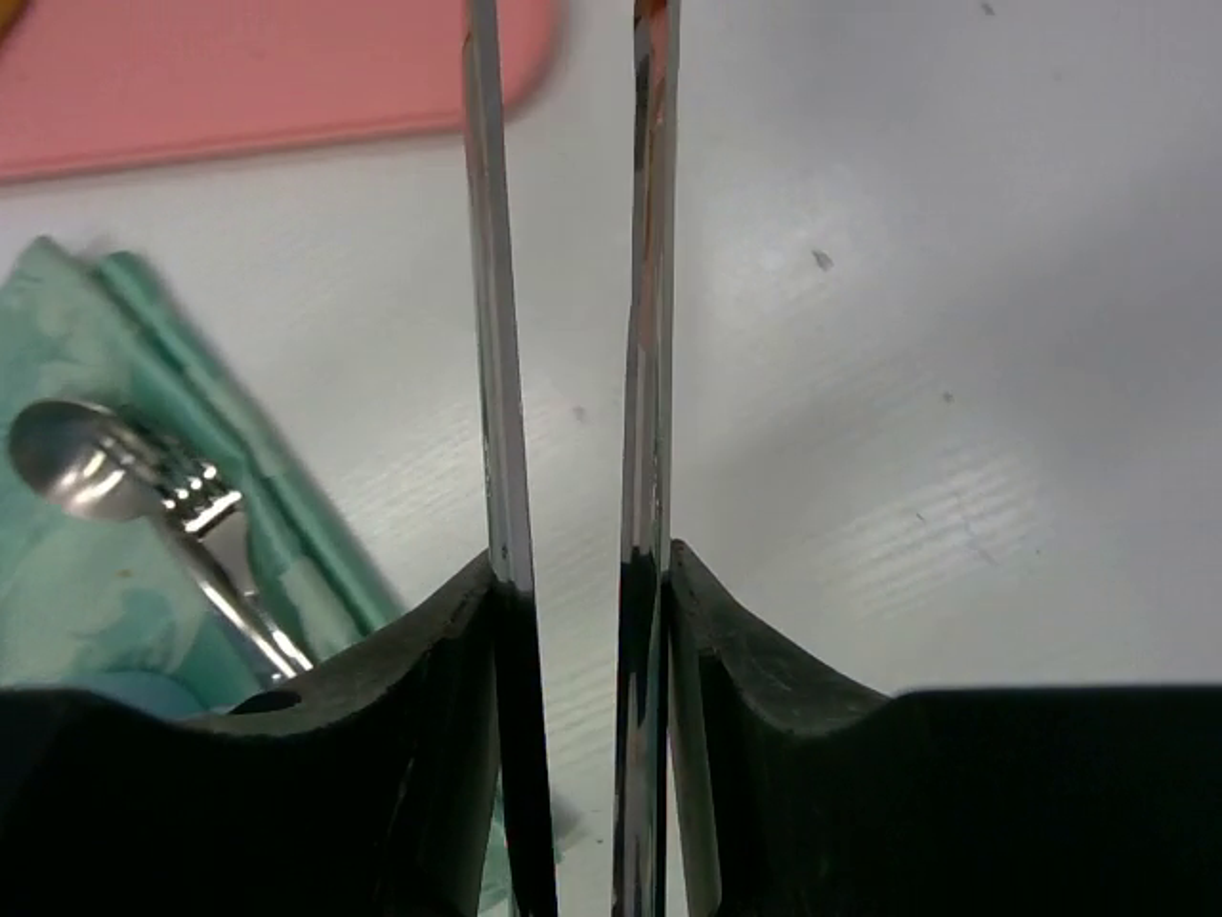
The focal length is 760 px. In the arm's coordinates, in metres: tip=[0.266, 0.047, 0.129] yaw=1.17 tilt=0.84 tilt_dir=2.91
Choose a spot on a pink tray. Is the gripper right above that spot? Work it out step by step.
Pink tray: at (111, 85)
Spot straight below the gripper: (659, 506)
Offset right in the image: about -0.190 m
Offset up in the image: about 0.150 m
Image right, in the arm's axes = (cos(yaw), sin(yaw)) = (cos(1.17), sin(1.17)) = (0.390, 0.921)
Image up, in the arm's axes = (-sin(yaw), cos(yaw)) = (-0.921, 0.390)
Move = offset right * image right + offset up * image up = -0.190 * (0.390, 0.921) + 0.150 * (-0.921, 0.390) = (-0.212, -0.116) m
New position = tip + move = (0.266, 0.047) + (-0.212, -0.116) = (0.054, -0.069) m
Distance to move = sqrt((-0.212)^2 + (-0.116)^2) = 0.242 m
Lined up (within 0.02 m)? 0.242 >= 0.02, so no
